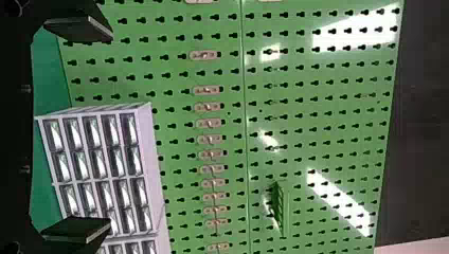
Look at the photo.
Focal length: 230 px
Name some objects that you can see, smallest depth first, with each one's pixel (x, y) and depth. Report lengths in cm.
green metal pegboard: [299, 91], 70.5 cm
green metal bracket: [280, 197], 73.2 cm

